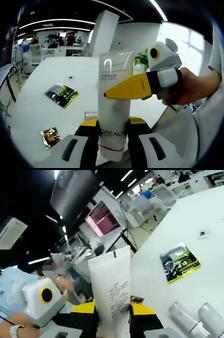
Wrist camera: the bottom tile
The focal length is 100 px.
Of the spot at pixel (134, 193) and the spot at pixel (80, 255), which sits deeper in the scene? Answer in a sentence. Comparing the spot at pixel (80, 255) and the spot at pixel (134, 193), the more distant object is the spot at pixel (134, 193).
Say which is more distant from the camera: the spot at pixel (84, 268) or the spot at pixel (146, 265). Answer in a sentence. Of the spot at pixel (84, 268) and the spot at pixel (146, 265), the more remote from the camera is the spot at pixel (84, 268).
What's the length of the vector from the spot at pixel (146, 265) to the spot at pixel (80, 255)? Answer in cm. Answer in a sentence. Measured in 3D, the distance from the spot at pixel (146, 265) to the spot at pixel (80, 255) is 116 cm.
Need depth of the spot at pixel (59, 260) from the camera. Answer in cm. Answer in a sentence. The range from the camera to the spot at pixel (59, 260) is 203 cm.
Can you see whether the spot at pixel (110, 288) or the spot at pixel (94, 214) is farther from the camera? Answer in a sentence. Between the spot at pixel (110, 288) and the spot at pixel (94, 214), the object deeper in the scene is the spot at pixel (94, 214).
How far from the spot at pixel (110, 288) is the spot at pixel (94, 214)? Answer in cm. Answer in a sentence. Taking depth into account, the spot at pixel (94, 214) and the spot at pixel (110, 288) are 74 cm apart.
